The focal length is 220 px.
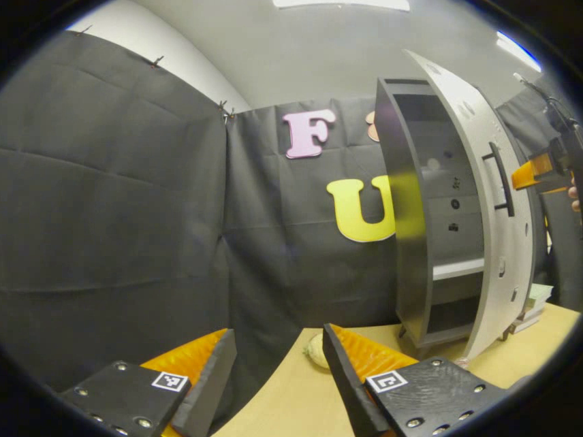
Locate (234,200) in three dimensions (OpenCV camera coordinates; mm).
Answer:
(-284, -103, 1057)

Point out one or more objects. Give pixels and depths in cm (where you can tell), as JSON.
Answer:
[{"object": "handle", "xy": [502, 177]}, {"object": "grey cabinet", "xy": [408, 245], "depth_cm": 59.5}, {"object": "wooden table", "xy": [286, 408]}]

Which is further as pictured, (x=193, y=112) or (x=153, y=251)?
(x=193, y=112)

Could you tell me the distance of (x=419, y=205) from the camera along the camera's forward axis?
47.9cm

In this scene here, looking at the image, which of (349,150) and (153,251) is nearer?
(153,251)

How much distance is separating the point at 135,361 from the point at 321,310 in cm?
81.7

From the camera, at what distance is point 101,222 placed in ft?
1.460

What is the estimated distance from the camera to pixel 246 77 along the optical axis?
2081mm

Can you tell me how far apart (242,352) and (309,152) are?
1.255 metres

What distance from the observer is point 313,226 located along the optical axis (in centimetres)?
97.0

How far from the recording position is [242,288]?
3.251ft

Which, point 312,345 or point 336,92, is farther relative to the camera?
point 336,92

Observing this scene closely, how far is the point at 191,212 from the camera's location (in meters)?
0.850

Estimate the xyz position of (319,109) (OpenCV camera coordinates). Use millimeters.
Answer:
(170, -725, 1120)

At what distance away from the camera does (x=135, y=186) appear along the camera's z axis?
1.941ft

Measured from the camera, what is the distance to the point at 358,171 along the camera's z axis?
0.981 m

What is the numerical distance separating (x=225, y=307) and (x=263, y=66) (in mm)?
2656

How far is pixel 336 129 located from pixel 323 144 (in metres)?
0.135
